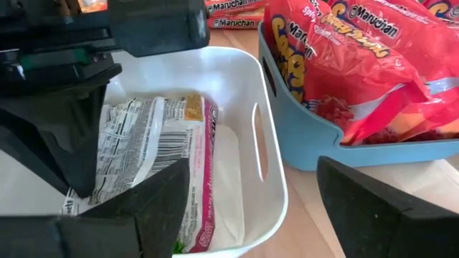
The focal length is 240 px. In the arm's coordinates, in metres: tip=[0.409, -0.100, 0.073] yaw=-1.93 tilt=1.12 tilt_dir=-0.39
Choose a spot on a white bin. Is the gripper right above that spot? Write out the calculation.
White bin: at (219, 72)
Spot straight below the gripper: (237, 231)
Gap right in the image ≈ -0.018 m
Gap up in the image ≈ 0.108 m
Image right, in the arm's axes = (cos(yaw), sin(yaw)) = (cos(-1.93), sin(-1.93)) = (-0.352, -0.936)
Image up, in the arm's axes = (-sin(yaw), cos(yaw)) = (0.936, -0.352)
Move = gap right · image right + gap up · image up = -0.018 · (-0.352, -0.936) + 0.108 · (0.936, -0.352) = (0.107, -0.021) m
Goal = tip + move = (0.409, -0.100) + (0.107, -0.021) = (0.516, -0.121) m
Length of the move = √(0.107² + (-0.021)²) = 0.109 m
Lined up (within 0.02 m)? 0.109 ≥ 0.02, so no
